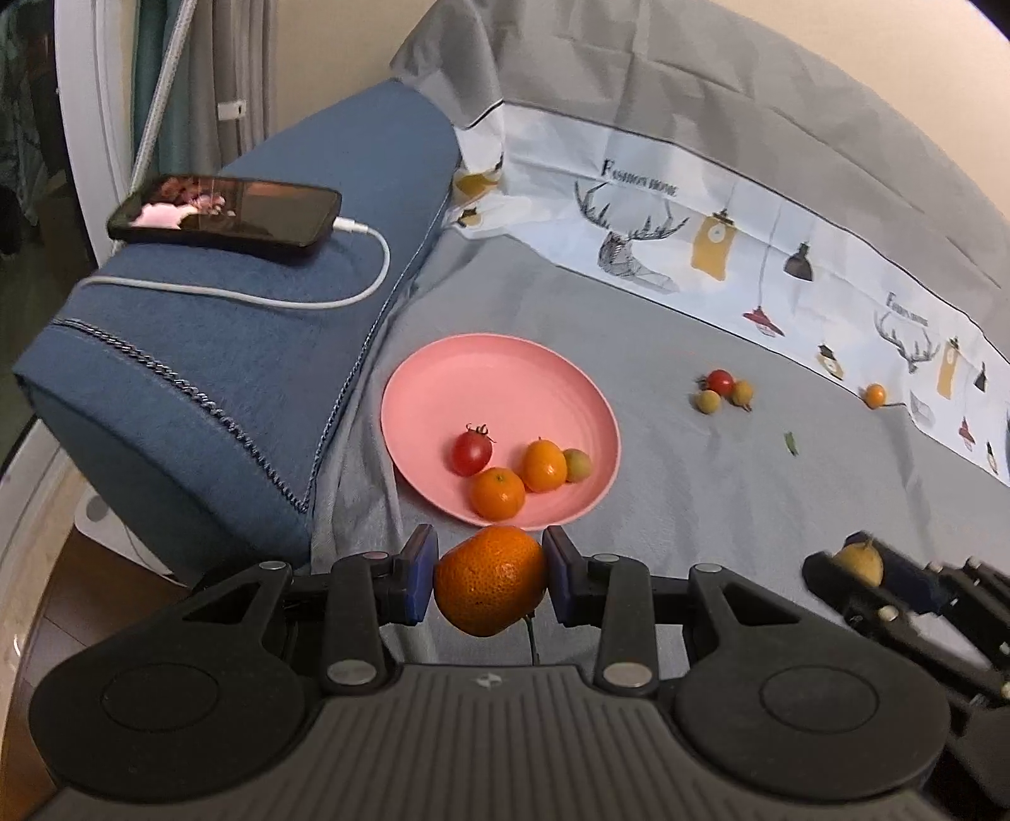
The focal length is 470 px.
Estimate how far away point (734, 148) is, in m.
0.566
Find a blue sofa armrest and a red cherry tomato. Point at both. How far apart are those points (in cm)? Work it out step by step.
Blue sofa armrest: pixel (240, 354), depth ≈ 22.0 cm
Red cherry tomato: pixel (472, 452), depth ≈ 35.2 cm
Difference in the image plane ≈ 13.1 cm
Depth difference = 35.2 − 22.0 = 13.2 cm
Total distance = √(difference in the image plane² + depth difference²) = √(13.1² + 13.2²) = 18.6 cm
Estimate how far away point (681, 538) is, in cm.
37.0
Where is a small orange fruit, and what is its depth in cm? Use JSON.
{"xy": [875, 395], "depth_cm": 55.0}
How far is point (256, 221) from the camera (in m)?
0.248
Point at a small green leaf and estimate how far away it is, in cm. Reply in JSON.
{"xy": [791, 443], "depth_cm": 47.7}
